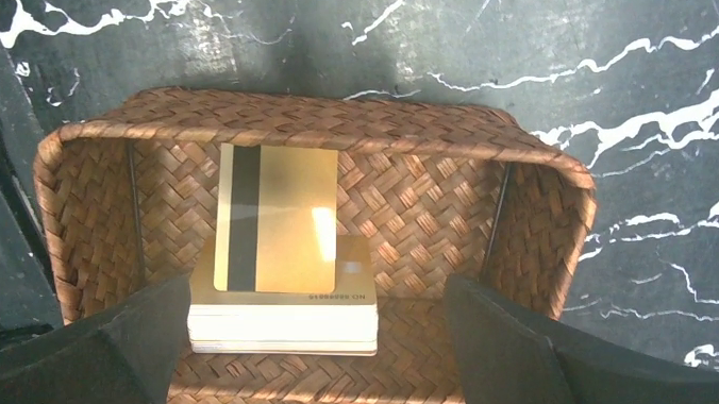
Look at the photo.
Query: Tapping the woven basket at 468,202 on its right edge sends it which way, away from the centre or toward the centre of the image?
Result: Toward the centre
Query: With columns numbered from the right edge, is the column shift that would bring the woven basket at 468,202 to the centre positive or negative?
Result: Positive
